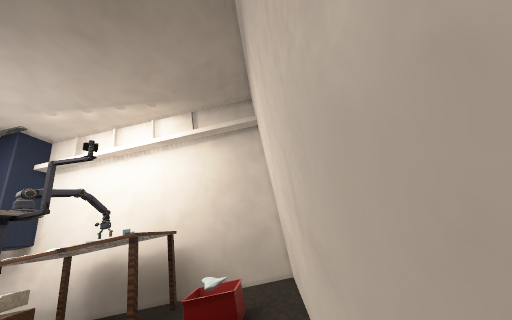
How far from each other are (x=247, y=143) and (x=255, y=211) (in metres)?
0.94

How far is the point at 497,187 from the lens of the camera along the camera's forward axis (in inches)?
3.19

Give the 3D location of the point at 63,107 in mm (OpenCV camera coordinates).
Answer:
(-2403, -655, 2383)

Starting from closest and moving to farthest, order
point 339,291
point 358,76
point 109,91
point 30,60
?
point 358,76, point 339,291, point 30,60, point 109,91

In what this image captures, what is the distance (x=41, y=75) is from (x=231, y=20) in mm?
2015

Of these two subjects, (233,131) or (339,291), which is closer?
(339,291)

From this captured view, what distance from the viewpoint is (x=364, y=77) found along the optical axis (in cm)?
15.2

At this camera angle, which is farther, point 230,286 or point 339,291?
point 230,286

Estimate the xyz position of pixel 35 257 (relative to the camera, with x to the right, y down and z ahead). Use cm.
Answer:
(-179.3, 79.3, 155.2)

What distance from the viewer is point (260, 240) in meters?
2.27

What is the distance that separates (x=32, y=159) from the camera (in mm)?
2683

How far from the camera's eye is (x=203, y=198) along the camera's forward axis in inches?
98.34

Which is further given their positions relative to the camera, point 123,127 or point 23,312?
point 123,127

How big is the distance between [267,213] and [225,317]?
1.23m

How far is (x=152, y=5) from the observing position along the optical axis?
1585mm

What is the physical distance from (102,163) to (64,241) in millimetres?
1080

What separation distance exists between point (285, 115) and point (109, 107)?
2.92 m

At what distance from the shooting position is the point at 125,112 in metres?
2.68

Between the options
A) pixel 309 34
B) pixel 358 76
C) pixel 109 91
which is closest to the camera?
pixel 358 76

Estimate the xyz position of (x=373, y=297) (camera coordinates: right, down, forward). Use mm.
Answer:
(138, 161, 224)

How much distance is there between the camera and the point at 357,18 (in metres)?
0.14

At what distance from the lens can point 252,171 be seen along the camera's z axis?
100.83 inches

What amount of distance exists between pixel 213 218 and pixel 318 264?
2.06 m
